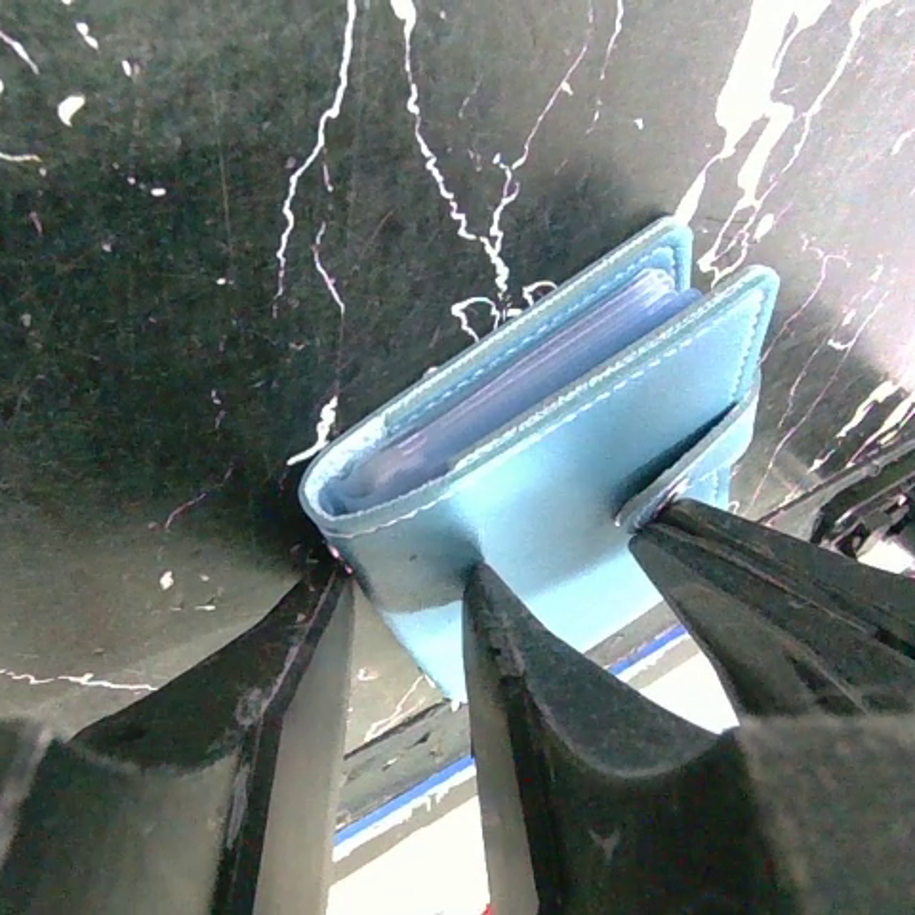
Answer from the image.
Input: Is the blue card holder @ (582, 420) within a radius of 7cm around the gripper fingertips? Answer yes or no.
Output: Yes.
